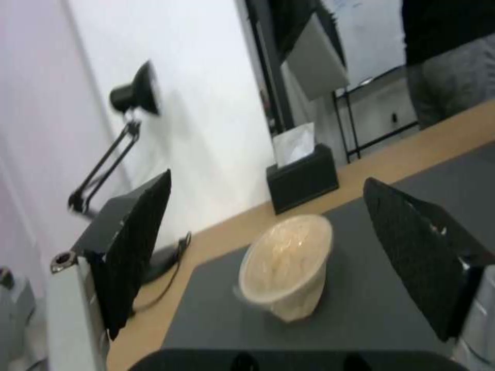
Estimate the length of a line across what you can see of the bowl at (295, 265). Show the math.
Real size ≈ 13.7 cm
Edge pixels: (250, 246), (326, 278)
Apparent size = √((326 − 250)² + (278 − 246)²) = 82 px
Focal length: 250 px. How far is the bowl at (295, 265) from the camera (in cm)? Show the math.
Distance from the camera = focal length × real size ÷ apparent size = 250 × 13.7 ÷ 82 = 41.8 cm
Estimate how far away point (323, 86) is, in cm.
192.3
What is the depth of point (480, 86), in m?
1.008
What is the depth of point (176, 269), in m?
0.722
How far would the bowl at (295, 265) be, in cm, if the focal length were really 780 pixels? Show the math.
Distance from the camera = focal length × real size ÷ apparent size = 780 × 13.7 ÷ 82 = 130.3 cm
